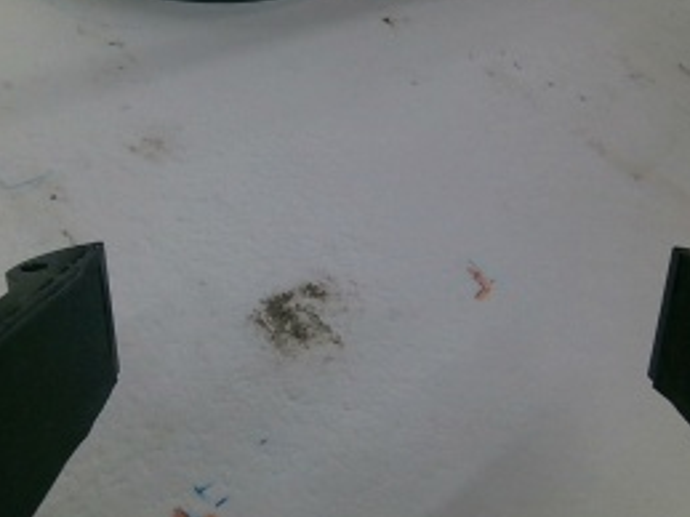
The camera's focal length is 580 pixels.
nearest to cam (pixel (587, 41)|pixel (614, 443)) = Pixel (614, 443)
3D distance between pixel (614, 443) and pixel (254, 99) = 15 centimeters
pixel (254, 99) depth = 20 centimeters
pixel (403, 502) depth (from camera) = 13 centimeters
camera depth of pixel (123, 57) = 20 centimeters
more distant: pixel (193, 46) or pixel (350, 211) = Pixel (193, 46)
